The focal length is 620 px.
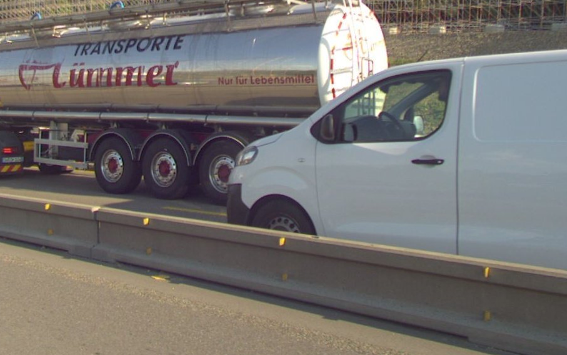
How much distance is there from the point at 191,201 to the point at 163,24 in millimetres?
3386

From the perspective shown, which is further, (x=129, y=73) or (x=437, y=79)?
(x=129, y=73)

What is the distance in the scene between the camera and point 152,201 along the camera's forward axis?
413 inches

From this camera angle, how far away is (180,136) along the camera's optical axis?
10.4 m

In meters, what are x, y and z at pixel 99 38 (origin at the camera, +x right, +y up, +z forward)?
(-3.79, 2.76, 12.32)

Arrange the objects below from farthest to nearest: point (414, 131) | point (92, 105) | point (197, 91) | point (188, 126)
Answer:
point (92, 105)
point (188, 126)
point (197, 91)
point (414, 131)

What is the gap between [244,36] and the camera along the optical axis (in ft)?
32.3

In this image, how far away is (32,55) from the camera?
1265cm

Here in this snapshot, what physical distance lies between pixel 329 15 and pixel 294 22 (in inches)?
25.5

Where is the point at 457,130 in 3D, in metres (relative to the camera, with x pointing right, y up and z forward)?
(1.28, 0.35, 4.94)

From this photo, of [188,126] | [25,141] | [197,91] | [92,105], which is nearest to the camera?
[197,91]

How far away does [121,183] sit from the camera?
1110cm

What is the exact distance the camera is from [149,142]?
37.7ft

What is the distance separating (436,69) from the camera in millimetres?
5024

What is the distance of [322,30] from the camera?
9.22 metres

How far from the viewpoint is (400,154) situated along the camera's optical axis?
5.07 m

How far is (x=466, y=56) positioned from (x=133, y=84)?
7.43 m

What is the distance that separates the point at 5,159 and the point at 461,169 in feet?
37.1

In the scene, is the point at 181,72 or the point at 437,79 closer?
the point at 437,79

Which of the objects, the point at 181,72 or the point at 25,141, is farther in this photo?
the point at 25,141

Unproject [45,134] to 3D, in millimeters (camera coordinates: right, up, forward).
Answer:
(-6027, 998, 15142)

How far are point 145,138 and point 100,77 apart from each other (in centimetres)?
147

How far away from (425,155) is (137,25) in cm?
826
